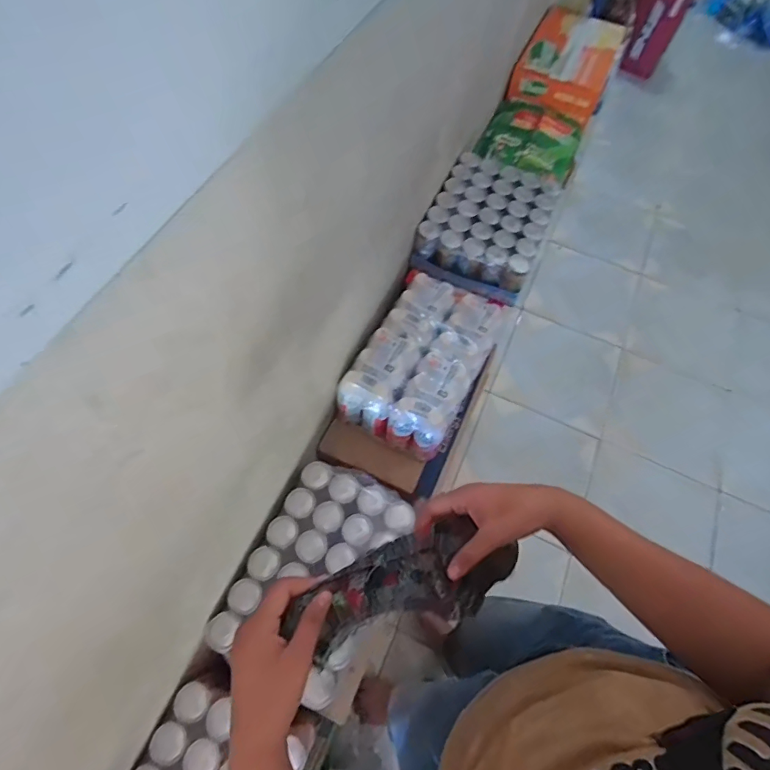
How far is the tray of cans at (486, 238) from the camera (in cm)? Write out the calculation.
Endpoints: (510, 165), (463, 288)
True span ≈ 31.3 cm
Span in the image = √((510 - 463)² + (288 - 165)²) = 132 px
Focal length ≈ 450 px
Distance from the camera = focal length × true span / span in the image = 450 × 31.3 / 132 = 106.7 cm
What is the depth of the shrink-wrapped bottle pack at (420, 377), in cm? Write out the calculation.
Endpoints: (454, 287), (378, 437)
True span ≈ 36.2 cm
Span in the image = √((454 - 378)² + (437 - 287)²) = 168 px
Distance from the camera = focal length × true span / span in the image = 450 × 36.2 / 168 = 97.0 cm
